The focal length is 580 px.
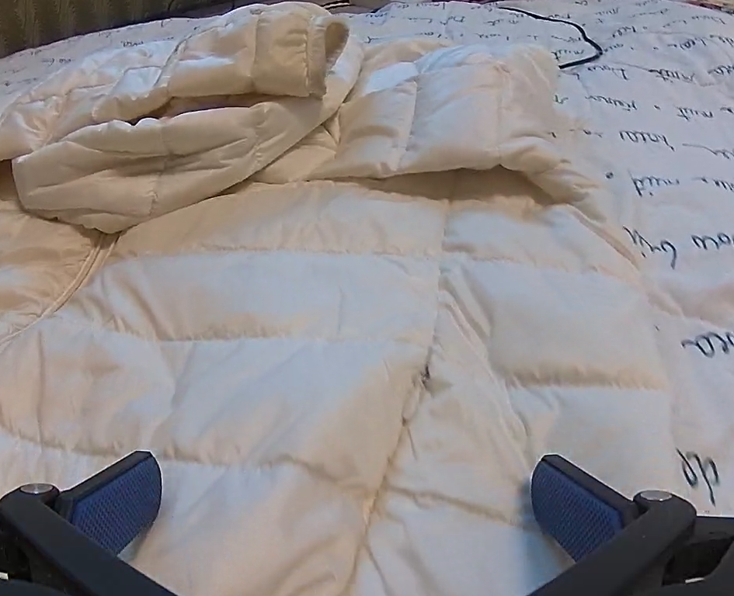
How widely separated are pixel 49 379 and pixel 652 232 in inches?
11.09

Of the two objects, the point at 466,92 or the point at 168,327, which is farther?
the point at 466,92

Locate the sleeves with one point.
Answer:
[175,153]

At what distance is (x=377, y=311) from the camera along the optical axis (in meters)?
0.207

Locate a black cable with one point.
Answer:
[597,49]

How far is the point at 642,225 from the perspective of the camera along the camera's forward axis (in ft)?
0.889

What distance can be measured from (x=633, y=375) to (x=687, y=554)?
0.101 meters

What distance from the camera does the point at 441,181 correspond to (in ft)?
0.932

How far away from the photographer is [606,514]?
9.5 cm

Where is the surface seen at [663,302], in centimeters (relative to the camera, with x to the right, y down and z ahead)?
(12.8, 0.1, 22.7)

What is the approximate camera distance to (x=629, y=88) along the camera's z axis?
423 mm

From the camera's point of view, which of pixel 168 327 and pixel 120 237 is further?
pixel 120 237

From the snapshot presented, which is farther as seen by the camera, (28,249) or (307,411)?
(28,249)

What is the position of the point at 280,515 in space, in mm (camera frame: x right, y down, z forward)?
(-22, 55, 139)

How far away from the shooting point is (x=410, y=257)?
237 mm

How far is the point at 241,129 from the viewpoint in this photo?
288 mm

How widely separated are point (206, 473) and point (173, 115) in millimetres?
220

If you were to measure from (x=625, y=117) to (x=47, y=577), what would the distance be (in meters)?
0.429

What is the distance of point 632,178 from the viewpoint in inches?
12.15
